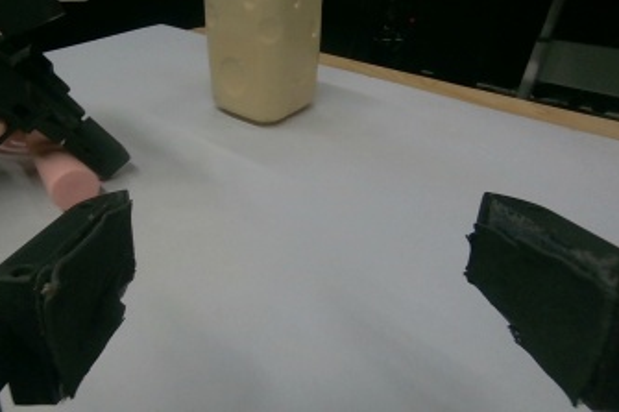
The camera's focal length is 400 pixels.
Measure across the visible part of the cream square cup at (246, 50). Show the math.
Physical size ≈ 9.7 cm
Opposite edges: (207, 50), (318, 50)
Size in pixels = 318 - 207 = 111 px
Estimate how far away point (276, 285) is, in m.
0.212
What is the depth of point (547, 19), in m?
1.344
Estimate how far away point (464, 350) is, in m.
0.179
